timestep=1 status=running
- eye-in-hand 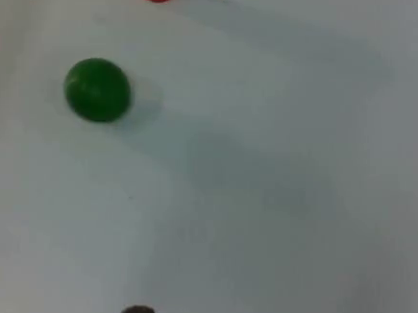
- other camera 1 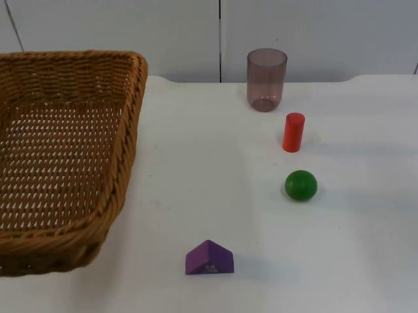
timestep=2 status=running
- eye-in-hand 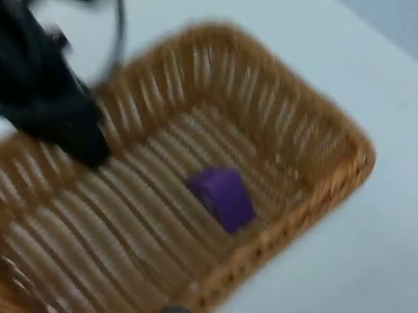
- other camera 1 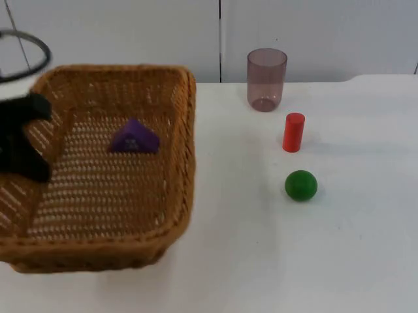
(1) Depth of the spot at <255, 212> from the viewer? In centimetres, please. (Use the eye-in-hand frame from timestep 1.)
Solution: 39.4
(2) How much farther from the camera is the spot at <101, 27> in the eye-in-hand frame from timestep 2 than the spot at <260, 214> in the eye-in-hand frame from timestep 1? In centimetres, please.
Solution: 36.3
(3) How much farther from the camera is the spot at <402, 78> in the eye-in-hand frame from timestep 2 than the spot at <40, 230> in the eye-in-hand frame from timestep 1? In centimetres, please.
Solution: 36.2
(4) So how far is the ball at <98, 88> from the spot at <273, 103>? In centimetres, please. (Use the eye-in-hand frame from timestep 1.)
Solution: 12.7
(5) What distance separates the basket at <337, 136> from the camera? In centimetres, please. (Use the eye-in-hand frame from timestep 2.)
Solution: 52.7
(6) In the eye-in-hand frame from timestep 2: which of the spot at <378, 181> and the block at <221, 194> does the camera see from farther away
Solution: spot at <378, 181>
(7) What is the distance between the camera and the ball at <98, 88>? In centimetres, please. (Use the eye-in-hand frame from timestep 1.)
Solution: 38.4
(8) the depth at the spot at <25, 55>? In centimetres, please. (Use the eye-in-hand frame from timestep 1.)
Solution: 43.4
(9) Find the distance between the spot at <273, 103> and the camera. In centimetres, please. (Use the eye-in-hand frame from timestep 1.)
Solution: 43.0
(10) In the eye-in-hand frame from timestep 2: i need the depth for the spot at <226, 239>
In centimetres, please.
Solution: 57.5
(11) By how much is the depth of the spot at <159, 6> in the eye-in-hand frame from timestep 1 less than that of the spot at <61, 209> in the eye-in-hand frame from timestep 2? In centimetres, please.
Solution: 12.1
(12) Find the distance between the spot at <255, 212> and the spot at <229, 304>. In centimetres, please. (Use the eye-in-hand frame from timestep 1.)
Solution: 6.5
